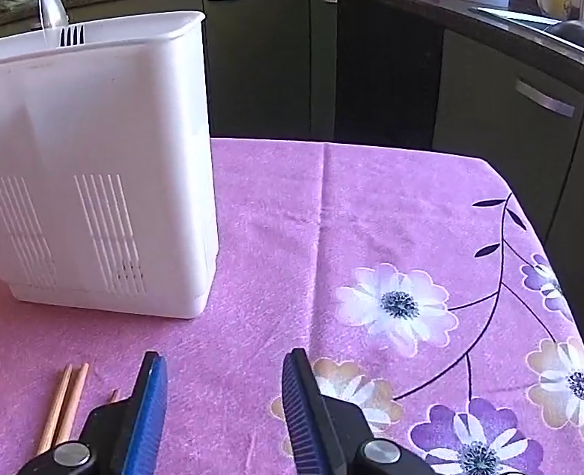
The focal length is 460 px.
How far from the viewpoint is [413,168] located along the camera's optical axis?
406 millimetres

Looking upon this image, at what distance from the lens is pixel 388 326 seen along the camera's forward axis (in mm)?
252

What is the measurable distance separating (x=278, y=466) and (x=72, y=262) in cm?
15.0

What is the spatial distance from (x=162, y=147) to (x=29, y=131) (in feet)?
0.21

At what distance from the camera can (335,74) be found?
1.51 metres

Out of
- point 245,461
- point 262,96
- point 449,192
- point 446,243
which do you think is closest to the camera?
point 245,461

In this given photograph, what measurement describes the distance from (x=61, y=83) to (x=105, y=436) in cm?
14.5

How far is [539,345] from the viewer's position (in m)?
0.24

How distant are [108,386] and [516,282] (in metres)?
0.26

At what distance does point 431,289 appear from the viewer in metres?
0.28

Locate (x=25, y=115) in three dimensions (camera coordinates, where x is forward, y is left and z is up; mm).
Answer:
(173, 115, 56)

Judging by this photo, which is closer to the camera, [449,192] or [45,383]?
[45,383]

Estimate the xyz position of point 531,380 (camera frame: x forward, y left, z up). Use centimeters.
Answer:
(22.0, -13.4, -7.5)

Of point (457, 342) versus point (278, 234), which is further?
point (278, 234)

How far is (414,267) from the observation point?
29.4 cm

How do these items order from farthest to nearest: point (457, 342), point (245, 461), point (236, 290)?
1. point (236, 290)
2. point (457, 342)
3. point (245, 461)

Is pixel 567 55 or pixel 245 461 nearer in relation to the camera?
pixel 245 461

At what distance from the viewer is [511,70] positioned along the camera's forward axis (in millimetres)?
686

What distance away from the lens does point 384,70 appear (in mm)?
1163

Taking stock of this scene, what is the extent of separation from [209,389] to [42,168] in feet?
0.44

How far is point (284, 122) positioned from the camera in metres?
1.86

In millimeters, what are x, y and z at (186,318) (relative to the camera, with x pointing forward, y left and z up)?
(251, 58, -45)

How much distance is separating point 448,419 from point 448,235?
15.3cm
